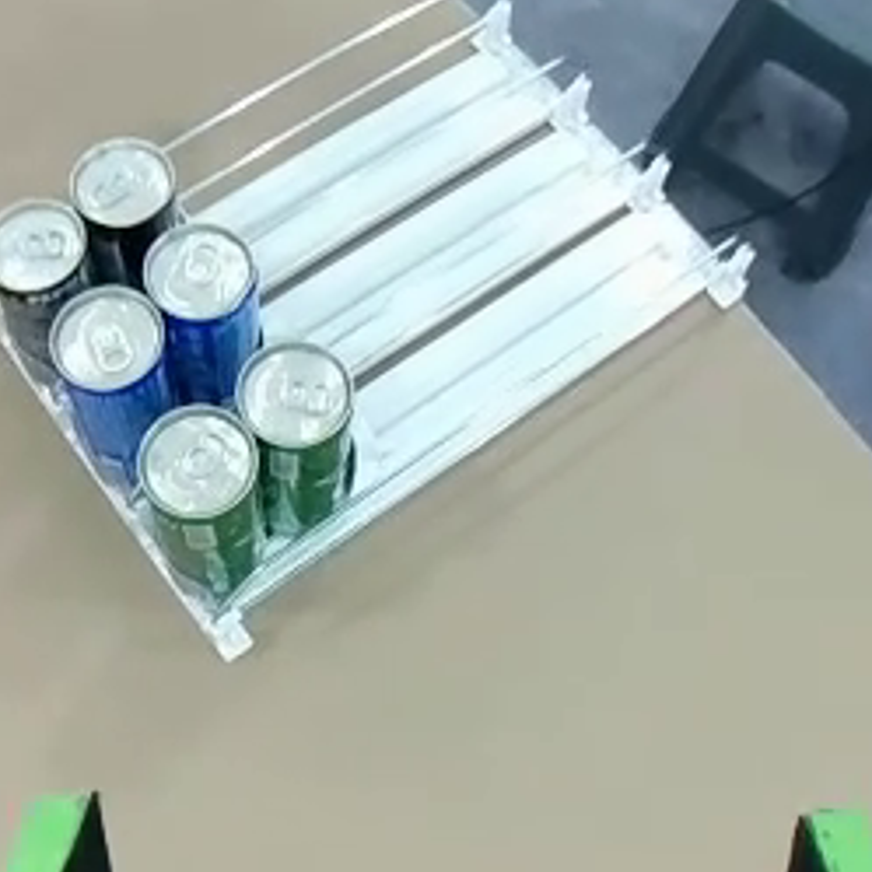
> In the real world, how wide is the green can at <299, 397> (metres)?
0.042 m.
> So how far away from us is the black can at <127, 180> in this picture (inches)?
23.6 in.
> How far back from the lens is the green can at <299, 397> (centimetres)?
54.9 cm.
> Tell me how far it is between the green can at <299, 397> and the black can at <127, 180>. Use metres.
0.154 m.
